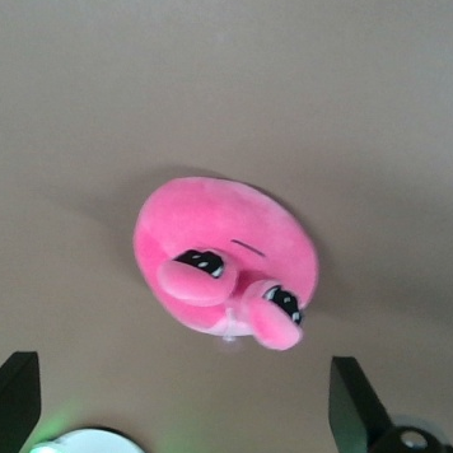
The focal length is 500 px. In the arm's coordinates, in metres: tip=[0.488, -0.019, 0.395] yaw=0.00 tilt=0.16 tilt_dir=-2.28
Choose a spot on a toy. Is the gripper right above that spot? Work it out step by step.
Toy: at (227, 258)
Where the gripper would land: (239, 195)
Error right in the picture ≈ -0.006 m
Error up in the picture ≈ -0.038 m
Picture right, in the arm's axes = (cos(yaw), sin(yaw)) = (cos(0.00), sin(0.00)) = (1.000, 0.000)
Picture up, in the arm's axes = (-sin(yaw), cos(yaw)) = (0.000, 1.000)
Move = error right × picture right + error up × picture up = -0.006 × (1.000, 0.000) + (-0.038) × (0.000, 1.000) = (-0.006, -0.038) m
Goal = tip + move = (0.488, -0.019) + (-0.006, -0.038) = (0.482, -0.057) m
Length of the move = √((-0.006)² + (-0.038)²) = 0.038 m
Lined up (within 0.02 m)? 0.038 ≥ 0.02, so no
